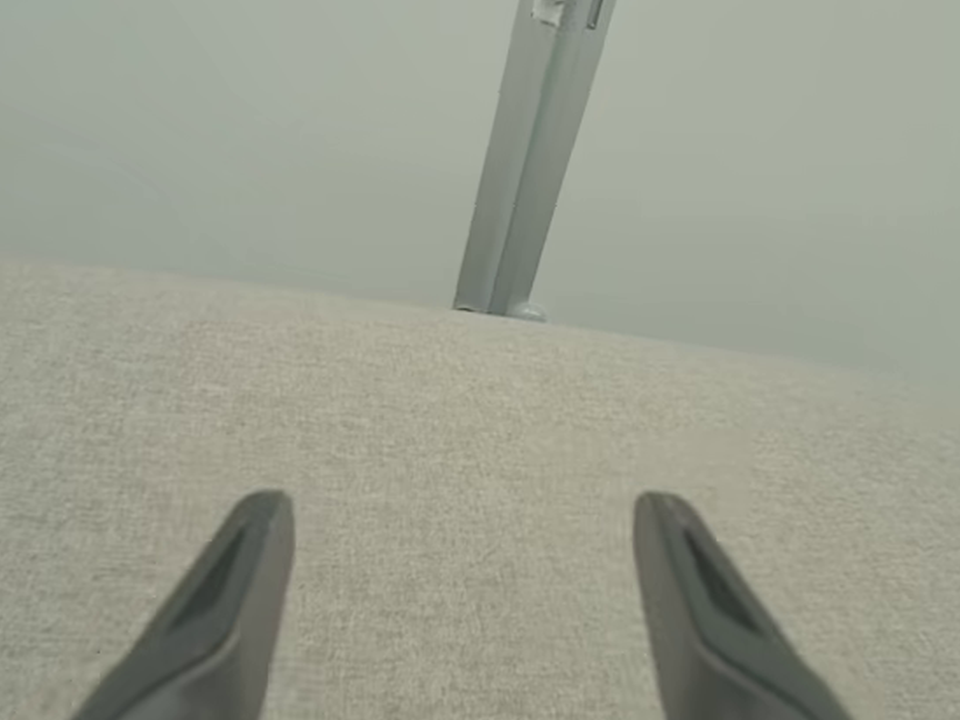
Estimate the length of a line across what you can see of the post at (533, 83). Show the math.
True size ≈ 6.9 cm
Endpoints: (504, 76), (589, 97)
Apparent size = √((589 - 504)² + (97 - 76)²) = 88 px
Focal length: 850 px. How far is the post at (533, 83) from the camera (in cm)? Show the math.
Distance = focal length × true size / apparent size = 850 × 6.9 / 88 = 66.6 cm
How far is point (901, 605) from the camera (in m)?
0.272
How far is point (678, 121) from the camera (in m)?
0.672
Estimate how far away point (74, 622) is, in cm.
20.6
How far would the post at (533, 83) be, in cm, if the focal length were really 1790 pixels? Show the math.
Distance = focal length × true size / apparent size = 1790 × 6.9 / 88 = 140.4 cm
